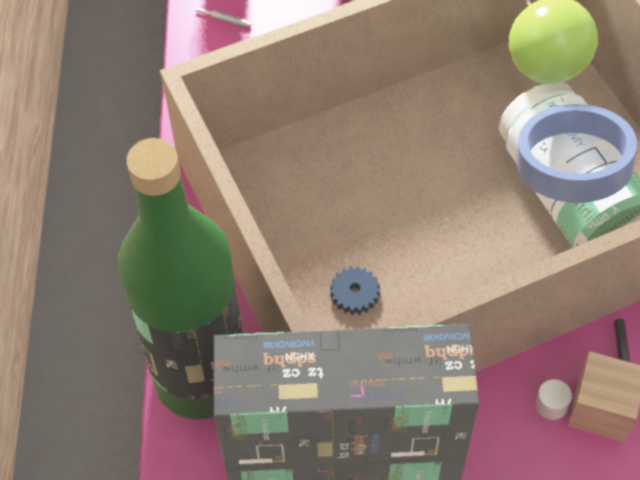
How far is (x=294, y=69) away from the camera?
1054 millimetres

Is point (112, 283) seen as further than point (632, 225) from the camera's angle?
Yes

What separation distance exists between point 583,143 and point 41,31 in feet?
4.555

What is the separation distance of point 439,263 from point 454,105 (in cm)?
16.8

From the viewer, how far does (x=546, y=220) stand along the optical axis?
1058 mm

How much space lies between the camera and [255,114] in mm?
1082

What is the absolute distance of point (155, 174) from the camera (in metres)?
0.727

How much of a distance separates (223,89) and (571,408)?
0.385 meters

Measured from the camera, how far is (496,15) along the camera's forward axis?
1120mm

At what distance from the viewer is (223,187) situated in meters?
0.940

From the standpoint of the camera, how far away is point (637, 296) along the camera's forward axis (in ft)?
3.313

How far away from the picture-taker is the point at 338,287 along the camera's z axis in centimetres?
101.6

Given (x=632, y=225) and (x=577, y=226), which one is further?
(x=577, y=226)

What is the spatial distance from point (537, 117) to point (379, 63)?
0.175 meters

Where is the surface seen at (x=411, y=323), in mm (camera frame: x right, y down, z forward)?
(65, 59, 876)

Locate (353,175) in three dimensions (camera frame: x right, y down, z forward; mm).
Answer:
(29, -57, 1085)

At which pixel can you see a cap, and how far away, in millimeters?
(553, 399), 953 millimeters

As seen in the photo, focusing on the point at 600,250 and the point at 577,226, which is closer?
the point at 600,250

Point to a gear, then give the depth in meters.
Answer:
[351, 298], 1.010 meters
